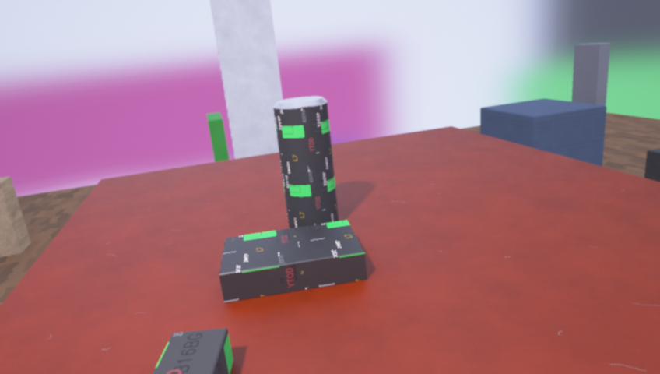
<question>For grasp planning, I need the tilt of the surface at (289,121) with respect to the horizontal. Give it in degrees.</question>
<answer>90</answer>
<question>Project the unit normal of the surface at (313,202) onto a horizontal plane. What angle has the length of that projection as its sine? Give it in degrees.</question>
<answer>90</answer>
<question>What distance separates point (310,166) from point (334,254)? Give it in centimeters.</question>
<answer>11.1</answer>
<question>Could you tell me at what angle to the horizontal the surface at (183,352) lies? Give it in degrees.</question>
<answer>0</answer>
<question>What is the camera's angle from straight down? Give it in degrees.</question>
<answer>73</answer>
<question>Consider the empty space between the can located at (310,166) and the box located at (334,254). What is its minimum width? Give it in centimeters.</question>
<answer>3.0</answer>
